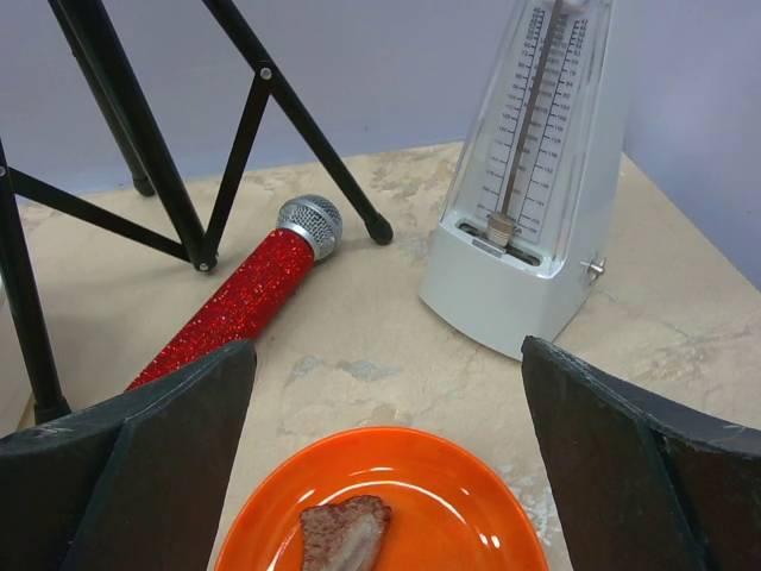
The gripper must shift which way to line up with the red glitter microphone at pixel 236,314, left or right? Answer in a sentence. The red glitter microphone at pixel 236,314 is positioned to the gripper's left.
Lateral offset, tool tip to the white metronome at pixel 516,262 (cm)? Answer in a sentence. Taken left-right from the claw, the white metronome at pixel 516,262 is located 7.2 cm to the right.
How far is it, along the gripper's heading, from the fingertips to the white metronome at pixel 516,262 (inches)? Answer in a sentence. Looking down the gripper's axis, the fingertips are behind the white metronome at pixel 516,262 by 3.9 in.
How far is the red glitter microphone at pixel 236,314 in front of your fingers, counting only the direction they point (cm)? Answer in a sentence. Projected onto the approach axis, the distance from the fingertips to the red glitter microphone at pixel 236,314 comes to 9.6 cm.
